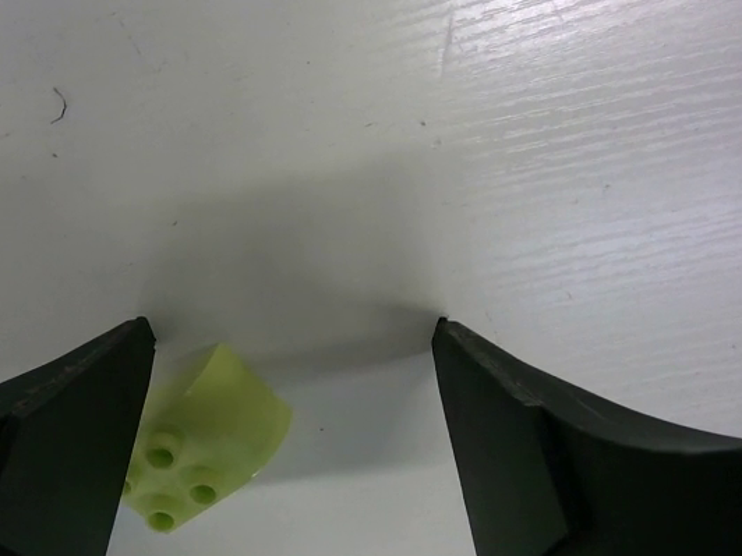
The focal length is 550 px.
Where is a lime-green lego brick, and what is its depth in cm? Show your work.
Location: (215, 425)
Edges: (132, 506), (259, 379)
Size in the image = sqrt((259 - 132)**2 + (506 - 379)**2) = 180 px
Real size ~ 4.8 cm
Depth = focal length * real size / size in the image = 550 * 4.8 / 180 = 14.7 cm
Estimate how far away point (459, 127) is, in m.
0.13
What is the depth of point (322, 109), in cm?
12.7
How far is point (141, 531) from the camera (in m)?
0.18
